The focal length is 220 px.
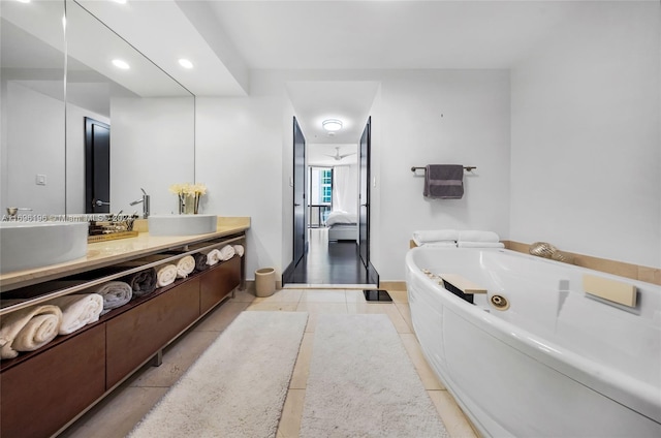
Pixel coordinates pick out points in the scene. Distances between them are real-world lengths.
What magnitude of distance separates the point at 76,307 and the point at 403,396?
54.9 inches

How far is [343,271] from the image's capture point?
10.1 ft

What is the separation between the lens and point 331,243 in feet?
17.6

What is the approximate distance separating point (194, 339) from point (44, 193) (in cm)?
117

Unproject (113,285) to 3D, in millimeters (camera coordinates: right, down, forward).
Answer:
(-980, 300, 1007)

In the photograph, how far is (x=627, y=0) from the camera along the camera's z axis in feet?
4.45

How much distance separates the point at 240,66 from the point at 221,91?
1.04ft

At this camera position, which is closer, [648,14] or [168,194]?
[648,14]

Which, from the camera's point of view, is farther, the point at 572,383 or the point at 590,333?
the point at 590,333

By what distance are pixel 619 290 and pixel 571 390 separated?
97 cm

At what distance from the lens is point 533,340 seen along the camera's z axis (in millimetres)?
612

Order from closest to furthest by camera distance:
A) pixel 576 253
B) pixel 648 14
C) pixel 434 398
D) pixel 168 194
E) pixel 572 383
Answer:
pixel 572 383 < pixel 434 398 < pixel 648 14 < pixel 576 253 < pixel 168 194

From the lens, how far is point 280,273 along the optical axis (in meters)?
2.43

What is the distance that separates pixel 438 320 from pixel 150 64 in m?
2.75

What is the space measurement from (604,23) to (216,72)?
112 inches

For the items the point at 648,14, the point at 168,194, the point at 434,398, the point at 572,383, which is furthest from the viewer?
the point at 168,194

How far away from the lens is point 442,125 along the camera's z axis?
235 cm

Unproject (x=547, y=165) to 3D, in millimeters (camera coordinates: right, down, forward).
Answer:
(1863, -456, 1913)

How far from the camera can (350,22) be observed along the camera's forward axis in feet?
5.75

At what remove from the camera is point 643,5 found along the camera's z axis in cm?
129

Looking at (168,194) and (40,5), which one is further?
(168,194)

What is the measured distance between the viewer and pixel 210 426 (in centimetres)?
90

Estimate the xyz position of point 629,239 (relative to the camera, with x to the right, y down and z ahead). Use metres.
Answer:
(1.84, 0.12, 1.37)
